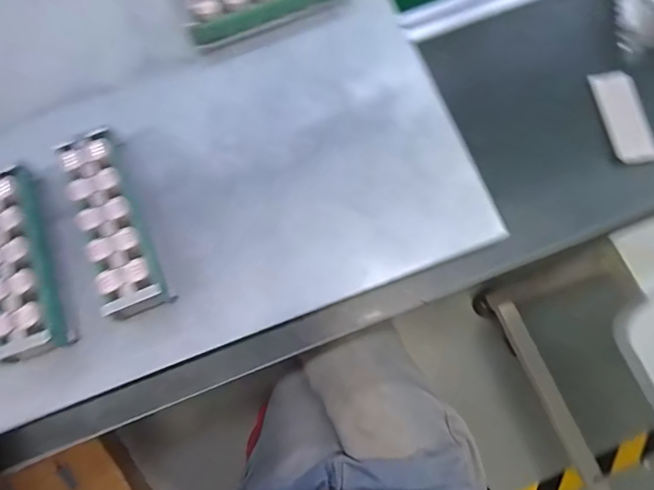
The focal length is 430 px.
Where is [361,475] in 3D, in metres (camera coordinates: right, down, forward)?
(0.043, 0.282, 0.528)

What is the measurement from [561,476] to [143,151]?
119.6cm

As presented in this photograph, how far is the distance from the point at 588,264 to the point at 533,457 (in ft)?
2.166

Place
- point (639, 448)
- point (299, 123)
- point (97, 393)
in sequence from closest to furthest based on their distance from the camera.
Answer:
point (97, 393), point (299, 123), point (639, 448)

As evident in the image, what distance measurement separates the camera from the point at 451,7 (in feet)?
1.764

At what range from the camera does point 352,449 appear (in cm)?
55.6

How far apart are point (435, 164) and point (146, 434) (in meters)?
0.838

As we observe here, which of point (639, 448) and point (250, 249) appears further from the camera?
point (639, 448)

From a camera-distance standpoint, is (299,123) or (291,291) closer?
(291,291)

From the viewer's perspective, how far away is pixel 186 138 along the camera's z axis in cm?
49.1

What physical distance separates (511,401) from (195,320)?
93.2cm

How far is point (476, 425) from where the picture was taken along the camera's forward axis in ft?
3.602

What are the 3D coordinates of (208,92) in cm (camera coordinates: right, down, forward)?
(-13.6, -17.6, 50.2)

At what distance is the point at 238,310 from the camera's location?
44.4cm

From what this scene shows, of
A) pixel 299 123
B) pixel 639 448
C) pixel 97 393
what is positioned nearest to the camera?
pixel 97 393

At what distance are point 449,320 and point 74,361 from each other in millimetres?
867

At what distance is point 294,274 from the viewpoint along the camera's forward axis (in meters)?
0.450

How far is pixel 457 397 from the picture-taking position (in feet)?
3.644

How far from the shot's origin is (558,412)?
1.028 metres

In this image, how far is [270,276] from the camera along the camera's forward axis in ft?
1.483

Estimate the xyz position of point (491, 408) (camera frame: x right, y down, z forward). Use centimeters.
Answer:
(42.0, 41.9, 109.3)

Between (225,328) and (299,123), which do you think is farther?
(299,123)

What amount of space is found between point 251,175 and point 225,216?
0.054 m
